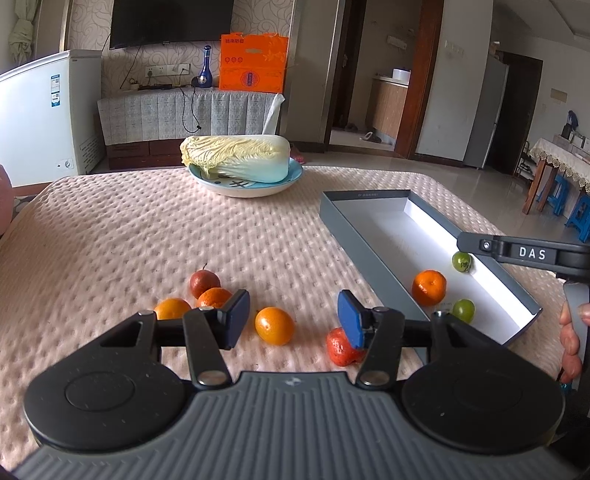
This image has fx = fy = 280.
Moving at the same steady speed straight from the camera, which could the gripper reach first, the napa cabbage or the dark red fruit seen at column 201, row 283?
The dark red fruit
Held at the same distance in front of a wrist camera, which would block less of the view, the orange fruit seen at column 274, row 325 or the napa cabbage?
The orange fruit
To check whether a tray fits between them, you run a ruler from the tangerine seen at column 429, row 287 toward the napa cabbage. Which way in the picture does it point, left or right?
Left
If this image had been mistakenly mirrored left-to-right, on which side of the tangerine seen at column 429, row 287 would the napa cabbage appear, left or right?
Right
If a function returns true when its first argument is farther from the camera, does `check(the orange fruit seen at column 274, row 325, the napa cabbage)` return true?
No
